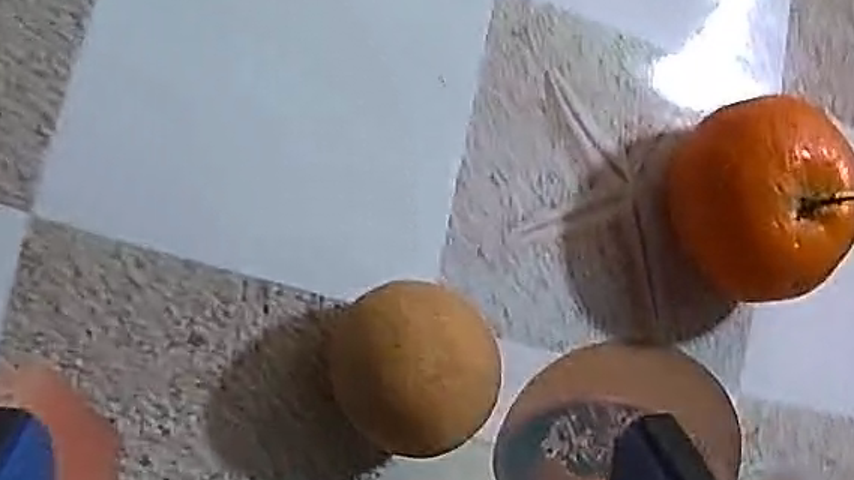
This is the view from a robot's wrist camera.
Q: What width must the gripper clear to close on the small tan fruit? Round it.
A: Probably around 1 inch.
